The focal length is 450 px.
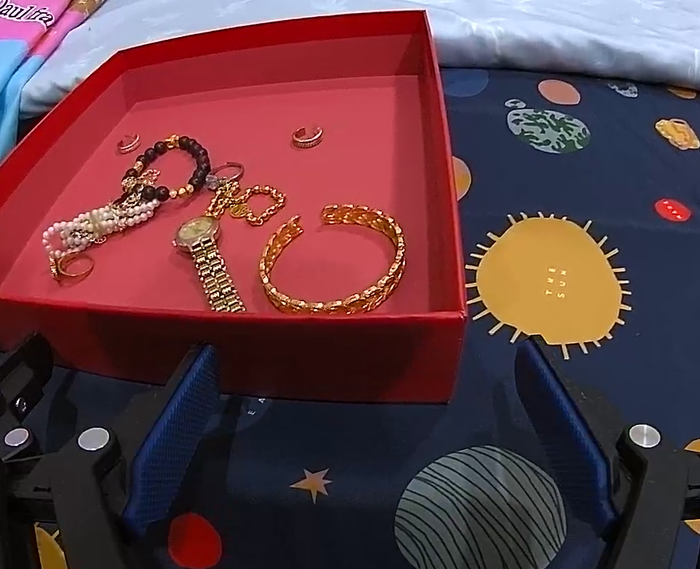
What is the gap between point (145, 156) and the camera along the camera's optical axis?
0.818 ft

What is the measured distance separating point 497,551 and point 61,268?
22.0cm

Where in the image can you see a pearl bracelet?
[99,229]

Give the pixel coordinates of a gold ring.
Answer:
[74,268]

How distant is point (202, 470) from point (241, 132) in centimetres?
20.0

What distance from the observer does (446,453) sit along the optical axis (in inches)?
5.08

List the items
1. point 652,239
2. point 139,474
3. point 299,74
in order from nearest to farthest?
point 139,474
point 652,239
point 299,74

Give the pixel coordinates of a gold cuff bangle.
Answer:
(334, 261)

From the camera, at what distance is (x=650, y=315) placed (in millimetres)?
147

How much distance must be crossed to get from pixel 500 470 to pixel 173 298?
0.466 feet

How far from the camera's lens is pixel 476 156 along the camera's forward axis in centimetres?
22.0

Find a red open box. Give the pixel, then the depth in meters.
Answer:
(231, 357), 0.125 meters

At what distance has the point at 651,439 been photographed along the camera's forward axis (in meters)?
0.068

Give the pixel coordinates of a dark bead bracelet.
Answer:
(178, 171)

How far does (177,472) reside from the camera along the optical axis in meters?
0.086

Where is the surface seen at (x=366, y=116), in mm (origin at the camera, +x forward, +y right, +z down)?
(255, 10, -100)

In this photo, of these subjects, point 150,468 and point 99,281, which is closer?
point 150,468

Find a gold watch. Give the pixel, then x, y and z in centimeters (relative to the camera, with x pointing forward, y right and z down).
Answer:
[211, 258], at (18.5, -5.9, -1.0)

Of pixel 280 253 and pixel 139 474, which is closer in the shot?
pixel 139 474

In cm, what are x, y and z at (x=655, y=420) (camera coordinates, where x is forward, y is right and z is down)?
(12.2, 10.2, 5.0)

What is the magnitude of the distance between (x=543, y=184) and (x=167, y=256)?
0.183 metres

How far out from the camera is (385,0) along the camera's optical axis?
314 millimetres

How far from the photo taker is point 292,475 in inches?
5.10
